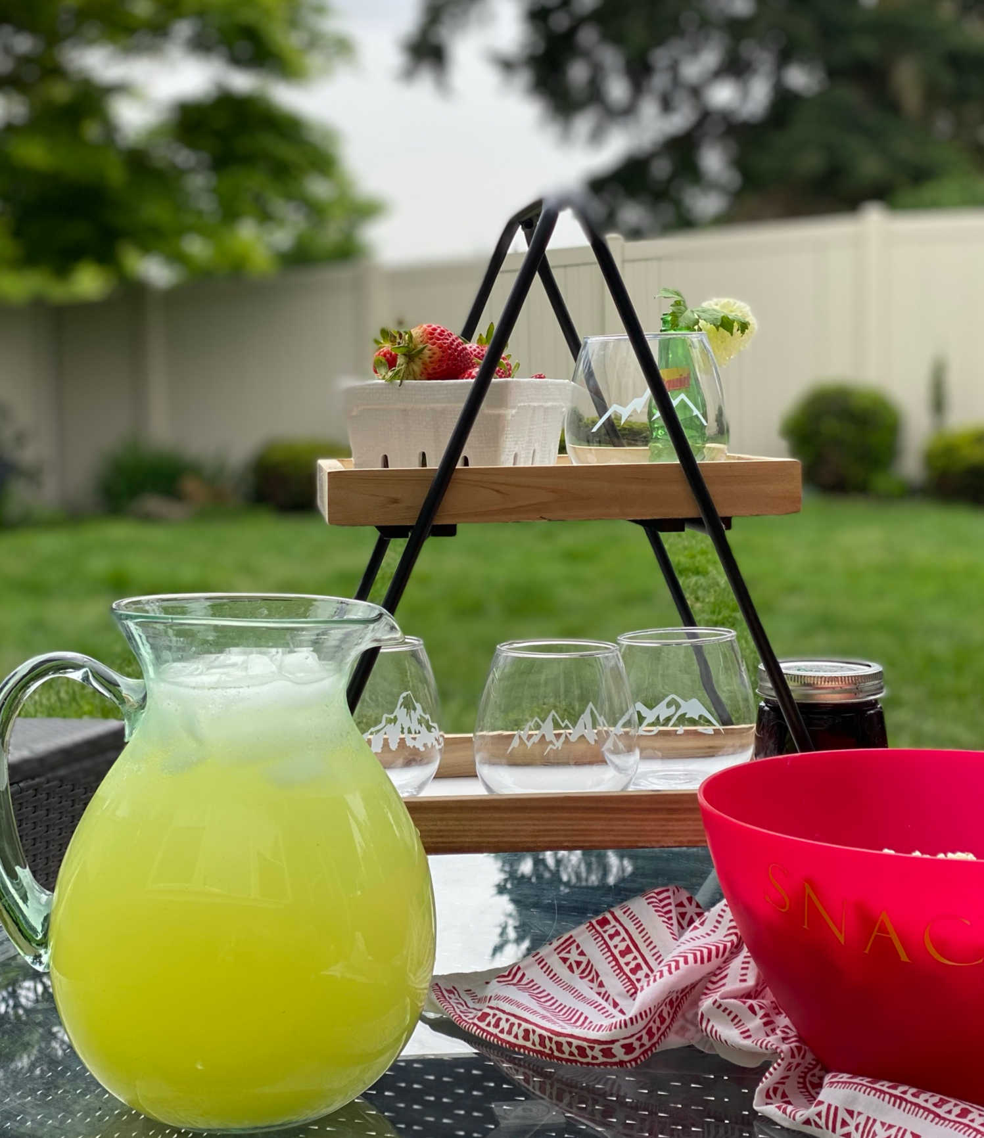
(1) From where this photo was taken, how far away is the green glass bottle at (680, 397), in feet? Roughly is fine.
Solution: approx. 5 feet
(2) Depth of the white pulp berry basket at (438, 411) from the viewer, in feet? Roughly is fine.
Solution: approx. 5 feet
(3) Checking: how far is the two-tier serving stand at (559, 500) from my camera right now, in feet? Roughly is fine.
Solution: approx. 4 feet
(4) Depth reading at the wooden tray at (557, 492), in feet? Roughly is fine.
Solution: approx. 4 feet
(5) From the camera, how far is the stemless wine glass at (556, 719), in feet? Roughly is fine.
Solution: approx. 4 feet
